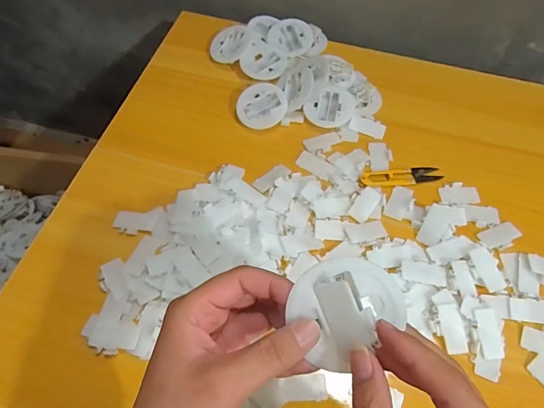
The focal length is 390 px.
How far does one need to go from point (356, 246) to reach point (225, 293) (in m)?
0.243

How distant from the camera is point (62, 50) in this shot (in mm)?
862

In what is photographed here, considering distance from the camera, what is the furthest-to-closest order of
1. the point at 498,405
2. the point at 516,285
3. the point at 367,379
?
the point at 516,285
the point at 498,405
the point at 367,379

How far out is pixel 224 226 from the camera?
440 millimetres

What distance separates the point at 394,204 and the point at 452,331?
154mm

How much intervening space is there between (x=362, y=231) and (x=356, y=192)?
52mm

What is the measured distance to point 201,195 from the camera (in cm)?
46.4

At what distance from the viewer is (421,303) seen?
0.408 meters

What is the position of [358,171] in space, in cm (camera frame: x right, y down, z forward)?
(10.8, -4.0, 49.2)

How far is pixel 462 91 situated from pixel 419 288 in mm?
339

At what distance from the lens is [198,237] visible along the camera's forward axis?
43.1cm

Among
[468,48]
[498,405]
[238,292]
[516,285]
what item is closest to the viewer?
[238,292]

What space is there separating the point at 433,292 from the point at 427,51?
1.362 feet

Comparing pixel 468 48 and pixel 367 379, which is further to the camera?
pixel 468 48

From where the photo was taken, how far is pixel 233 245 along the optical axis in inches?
16.78

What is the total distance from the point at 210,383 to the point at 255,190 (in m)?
0.294

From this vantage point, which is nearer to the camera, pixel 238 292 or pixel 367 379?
pixel 367 379

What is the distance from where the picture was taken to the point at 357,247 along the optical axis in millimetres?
440

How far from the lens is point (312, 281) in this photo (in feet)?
0.741

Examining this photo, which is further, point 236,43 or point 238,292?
point 236,43

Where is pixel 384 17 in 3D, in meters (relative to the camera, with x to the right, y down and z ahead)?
(0.178, -0.295, 0.620)

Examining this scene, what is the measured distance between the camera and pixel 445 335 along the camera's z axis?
39.3 centimetres

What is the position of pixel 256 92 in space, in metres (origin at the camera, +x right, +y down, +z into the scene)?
(-0.021, -0.151, 0.530)
